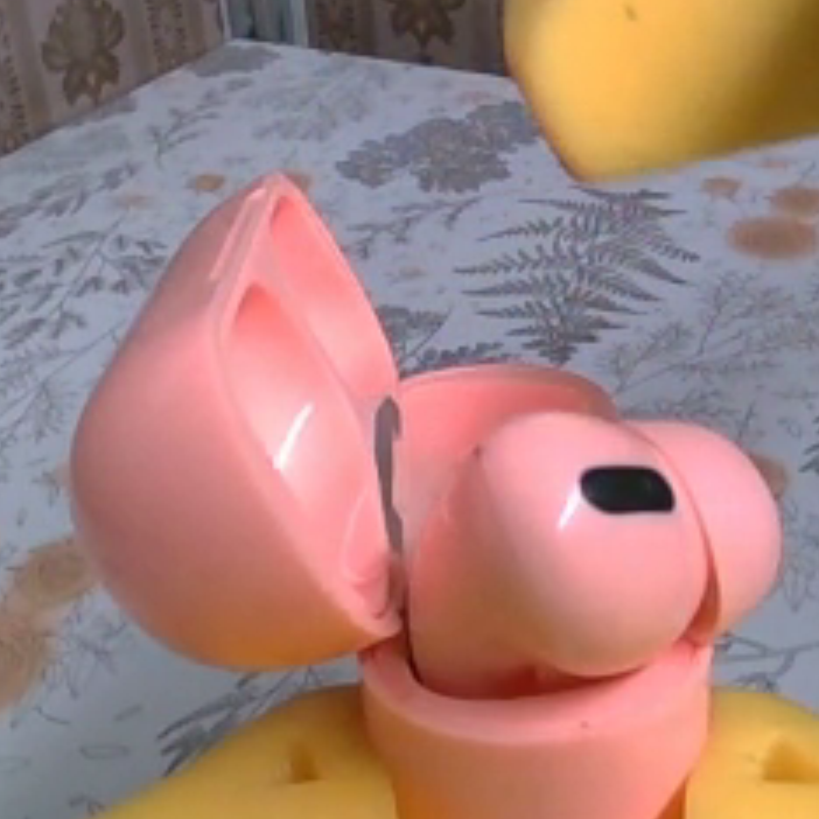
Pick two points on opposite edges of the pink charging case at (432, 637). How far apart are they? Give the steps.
Physical size ≈ 3.9 cm
Opposite edges: (77, 424), (679, 786)
Size in the image = √((679 - 77)² + (786 - 424)²) = 702 px
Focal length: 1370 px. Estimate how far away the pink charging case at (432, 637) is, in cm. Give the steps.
Depth = focal length · physical size / size in the image = 1370 · 3.9 / 702 = 7.6 cm
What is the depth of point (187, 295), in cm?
8.1
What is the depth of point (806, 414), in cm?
48.3
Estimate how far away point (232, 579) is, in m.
0.071
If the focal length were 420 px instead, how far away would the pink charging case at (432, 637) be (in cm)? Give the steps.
Depth = focal length · physical size / size in the image = 420 · 3.9 / 702 = 2.3 cm
